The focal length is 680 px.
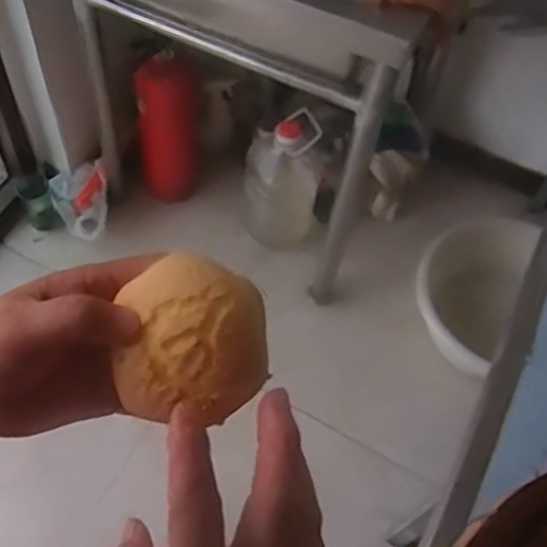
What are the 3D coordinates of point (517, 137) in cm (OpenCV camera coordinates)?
(48.1, -27.3, 148.0)

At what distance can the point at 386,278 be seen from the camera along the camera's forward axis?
5.103 feet

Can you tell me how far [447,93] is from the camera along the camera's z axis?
1485 millimetres

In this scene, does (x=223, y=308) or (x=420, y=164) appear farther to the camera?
(x=420, y=164)

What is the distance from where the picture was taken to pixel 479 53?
1.400m

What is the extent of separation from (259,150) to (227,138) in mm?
309

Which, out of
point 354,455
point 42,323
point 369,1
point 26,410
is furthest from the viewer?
point 354,455

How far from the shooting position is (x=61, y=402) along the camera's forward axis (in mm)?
310

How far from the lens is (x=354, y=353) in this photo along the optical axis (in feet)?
4.587

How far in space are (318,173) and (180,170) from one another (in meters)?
0.498

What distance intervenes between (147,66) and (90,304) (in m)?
1.135

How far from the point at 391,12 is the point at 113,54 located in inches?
23.42

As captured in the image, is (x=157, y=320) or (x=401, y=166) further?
(x=401, y=166)

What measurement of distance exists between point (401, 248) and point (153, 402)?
1.347 metres

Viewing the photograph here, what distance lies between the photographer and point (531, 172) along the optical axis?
149.1cm

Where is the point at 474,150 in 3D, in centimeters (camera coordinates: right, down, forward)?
(41.8, -26.1, 155.0)

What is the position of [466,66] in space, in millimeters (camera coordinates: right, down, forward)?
(369, -405, 1429)

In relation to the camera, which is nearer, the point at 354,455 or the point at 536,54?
the point at 354,455

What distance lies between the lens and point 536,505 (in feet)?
1.415

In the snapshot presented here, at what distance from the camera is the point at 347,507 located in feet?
3.664

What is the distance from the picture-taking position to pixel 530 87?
1412 mm

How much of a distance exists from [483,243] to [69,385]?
4.169ft

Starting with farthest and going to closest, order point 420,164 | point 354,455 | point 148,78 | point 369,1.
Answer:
point 420,164 → point 148,78 → point 354,455 → point 369,1
